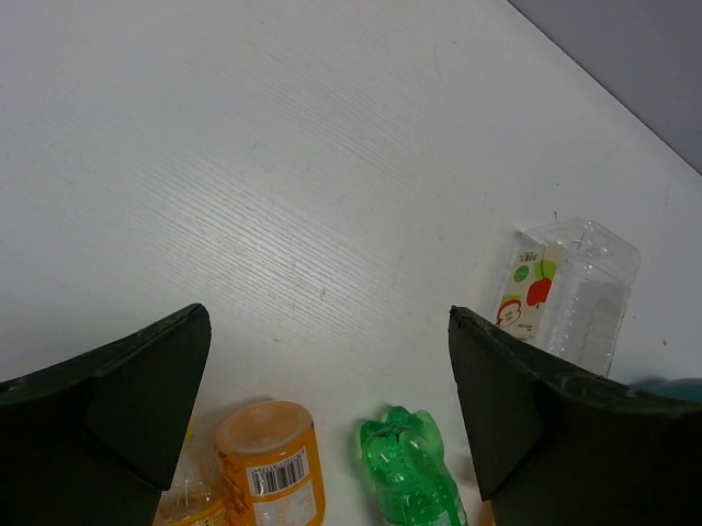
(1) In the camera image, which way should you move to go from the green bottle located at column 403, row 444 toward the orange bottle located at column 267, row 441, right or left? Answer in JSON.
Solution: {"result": "left"}
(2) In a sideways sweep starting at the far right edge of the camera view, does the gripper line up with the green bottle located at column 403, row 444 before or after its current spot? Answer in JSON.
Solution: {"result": "before"}
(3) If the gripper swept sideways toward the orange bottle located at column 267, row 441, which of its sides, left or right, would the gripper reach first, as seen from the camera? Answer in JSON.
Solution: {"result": "right"}
